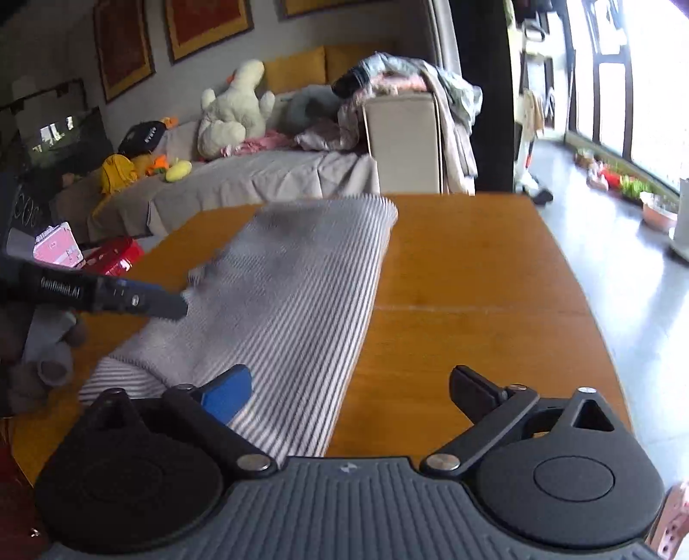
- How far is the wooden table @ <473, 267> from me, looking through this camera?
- I'd estimate 0.29 m.
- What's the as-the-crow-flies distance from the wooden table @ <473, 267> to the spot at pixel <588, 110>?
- About 3.85 m apart.
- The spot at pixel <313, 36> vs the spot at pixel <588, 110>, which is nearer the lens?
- The spot at pixel <313, 36>, I think.
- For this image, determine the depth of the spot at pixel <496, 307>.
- Its depth is about 0.24 m.
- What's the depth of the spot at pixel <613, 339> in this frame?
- Depth: 0.79 m.
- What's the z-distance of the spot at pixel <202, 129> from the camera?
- About 1.59 m.
